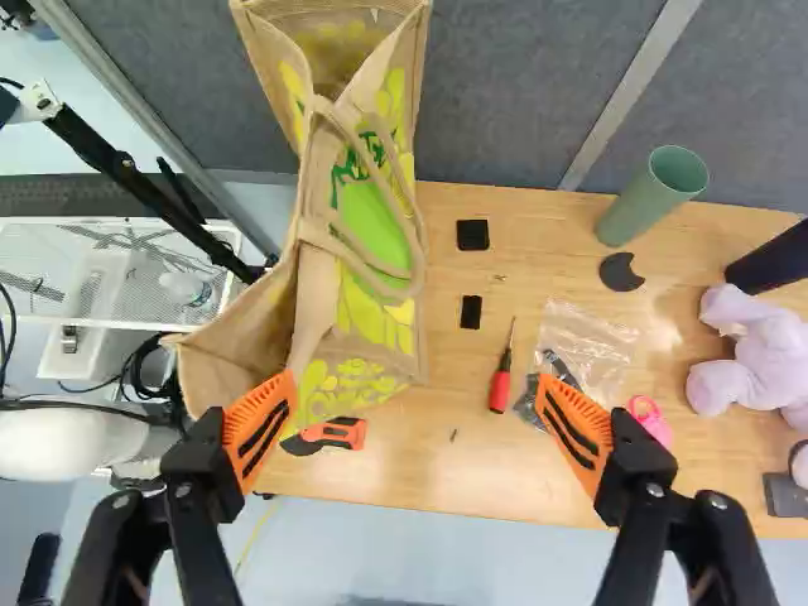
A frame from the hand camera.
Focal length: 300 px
Does the green cup at (x=653, y=195) fit in 7 inches of space side to side? Write 1 for yes and 0 for no.
1
What distance separates the red screwdriver at (x=501, y=383) from the green cup at (x=653, y=195)?
Approximately 14.1 inches.
what depth is the red screwdriver at (x=501, y=383) at
Approximately 18.9 inches.
